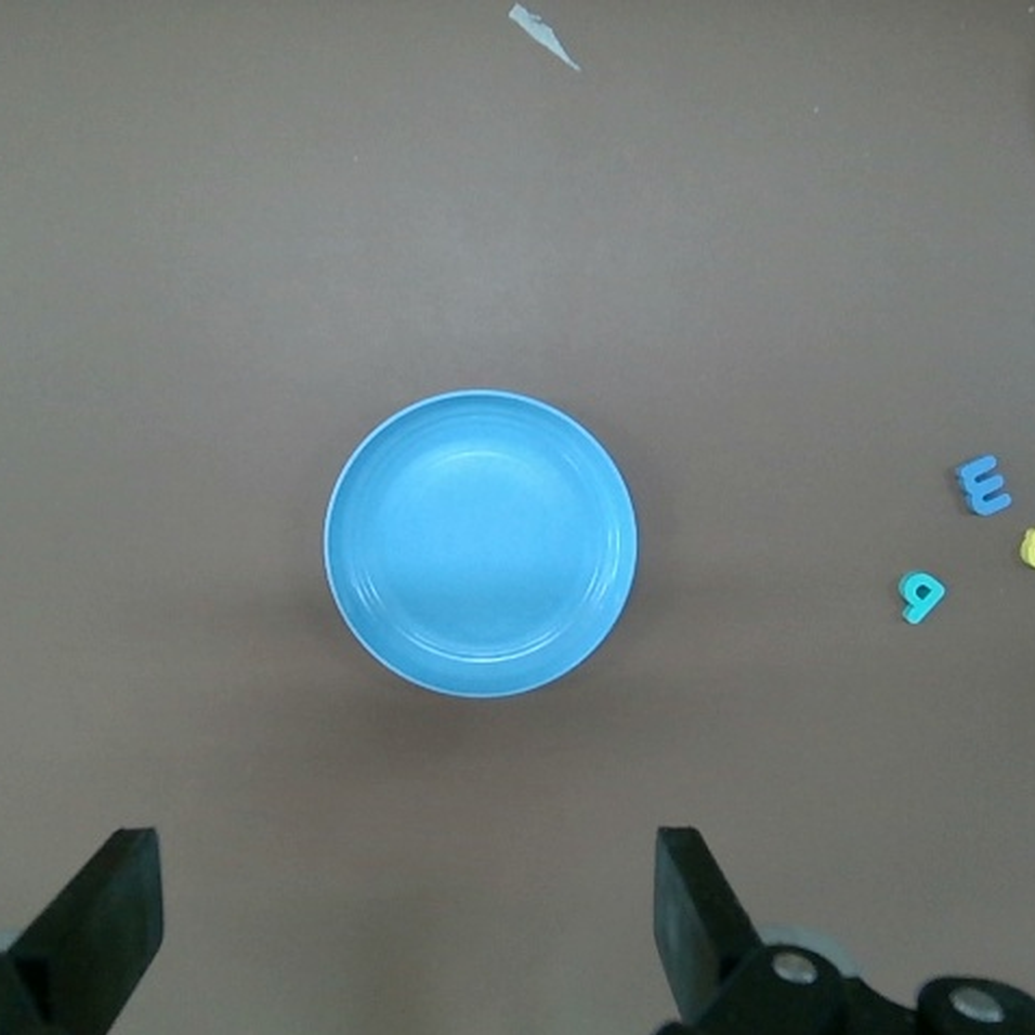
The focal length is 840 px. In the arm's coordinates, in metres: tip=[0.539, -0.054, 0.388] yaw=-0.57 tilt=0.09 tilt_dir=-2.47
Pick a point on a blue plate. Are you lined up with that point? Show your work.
Blue plate: pixel (479, 542)
Going straight down, the gripper lands at: (465, 520)
Error right in the image: about 0.008 m
Error up in the image: about -0.015 m
Image right, in the arm's axes = (cos(yaw), sin(yaw)) = (cos(-0.57), sin(-0.57)) = (0.842, -0.540)
Image up, in the arm's axes = (-sin(yaw), cos(yaw)) = (0.540, 0.842)
Move = error right * image right + error up * image up = 0.008 * (0.842, -0.540) + (-0.015) * (0.540, 0.842) = (-0.001, -0.017) m
Target = tip + move = (0.539, -0.054) + (-0.001, -0.017) = (0.538, -0.071) m
Length of the move = sqrt((-0.001)^2 + (-0.017)^2) = 0.017 m
Lined up (within 0.02 m)? 0.017 < 0.02, so yes
